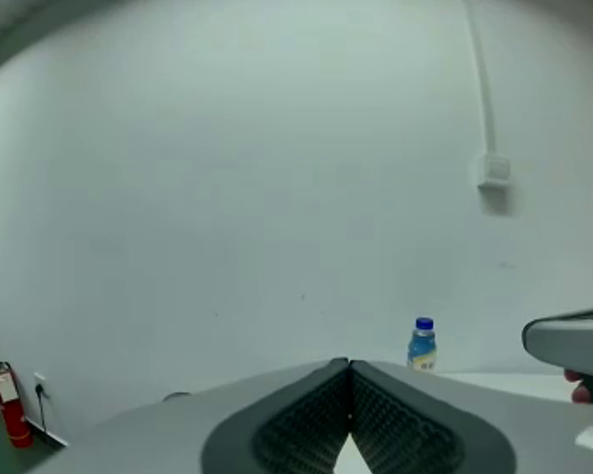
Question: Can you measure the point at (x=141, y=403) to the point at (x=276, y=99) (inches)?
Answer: Around 44 inches.

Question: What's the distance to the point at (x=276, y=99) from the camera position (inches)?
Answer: Roughly 29 inches.

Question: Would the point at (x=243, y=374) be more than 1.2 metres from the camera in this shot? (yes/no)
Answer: No.

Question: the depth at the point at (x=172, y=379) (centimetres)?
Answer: 76 centimetres or so.

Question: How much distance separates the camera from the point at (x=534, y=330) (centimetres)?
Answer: 12 centimetres from the camera.

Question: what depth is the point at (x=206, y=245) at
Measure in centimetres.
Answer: 75 centimetres or so.

